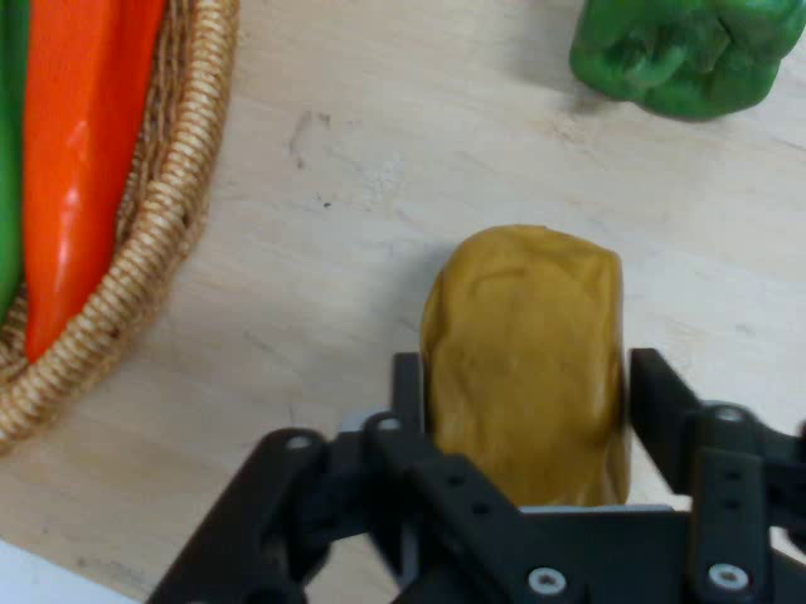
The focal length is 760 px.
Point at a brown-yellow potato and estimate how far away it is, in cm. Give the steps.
Position in the image: (527, 352)
Opposite edges: (424, 369), (623, 362)
Size in pixels = sqrt((623 - 424)**2 + (369 - 362)**2) = 199 px
Physical size ~ 4.8 cm
Distance from the camera = focal length * physical size / size in pixels = 760 * 4.8 / 199 = 18.3 cm
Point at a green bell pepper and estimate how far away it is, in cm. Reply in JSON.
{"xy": [679, 49], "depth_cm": 24.2}
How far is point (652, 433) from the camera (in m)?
0.168
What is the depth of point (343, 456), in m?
0.142
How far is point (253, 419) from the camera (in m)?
0.239
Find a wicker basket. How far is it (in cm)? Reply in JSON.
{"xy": [164, 203], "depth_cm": 18.7}
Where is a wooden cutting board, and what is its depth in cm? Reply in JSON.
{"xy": [378, 189], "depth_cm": 26.0}
